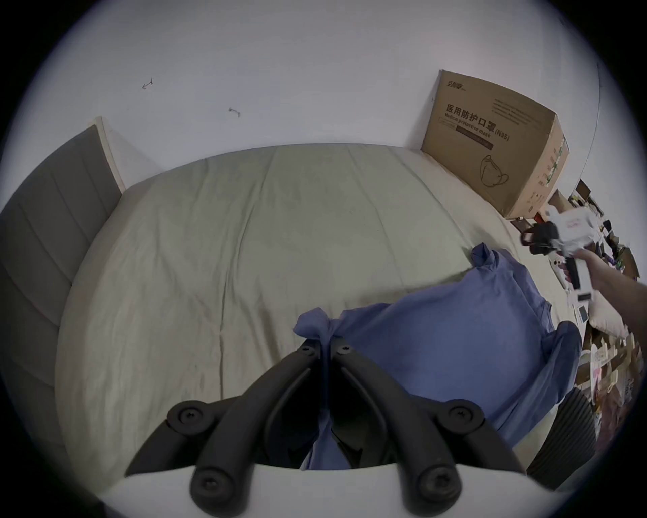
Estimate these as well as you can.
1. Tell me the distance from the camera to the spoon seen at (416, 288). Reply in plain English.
I can't answer that: there isn't a spoon in the photo.
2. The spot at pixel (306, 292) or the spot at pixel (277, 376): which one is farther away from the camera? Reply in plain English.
The spot at pixel (306, 292) is farther.
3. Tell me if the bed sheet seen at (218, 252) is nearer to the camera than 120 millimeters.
Nope
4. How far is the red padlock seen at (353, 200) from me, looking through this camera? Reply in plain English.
I can't find the red padlock in this picture.
